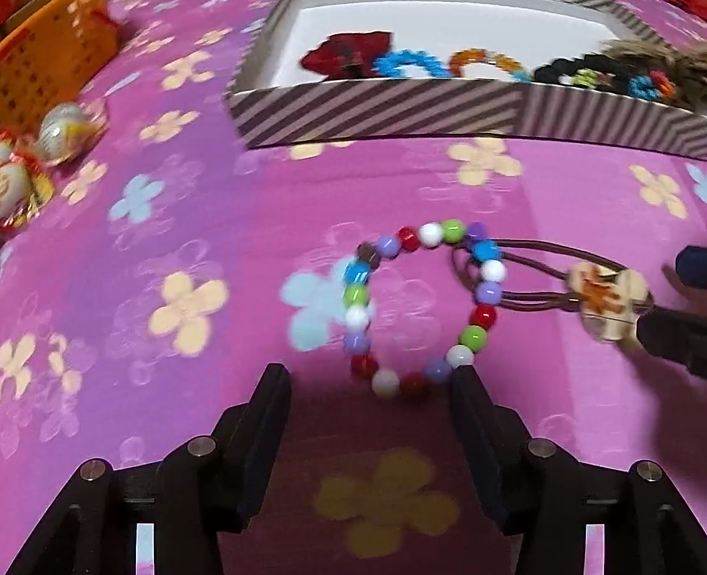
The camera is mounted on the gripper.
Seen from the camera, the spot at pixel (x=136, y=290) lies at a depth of 160 mm.
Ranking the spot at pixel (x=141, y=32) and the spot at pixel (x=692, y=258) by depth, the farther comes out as the spot at pixel (x=141, y=32).
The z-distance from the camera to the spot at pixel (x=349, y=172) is 180 mm.
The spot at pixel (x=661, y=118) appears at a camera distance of 147 mm.
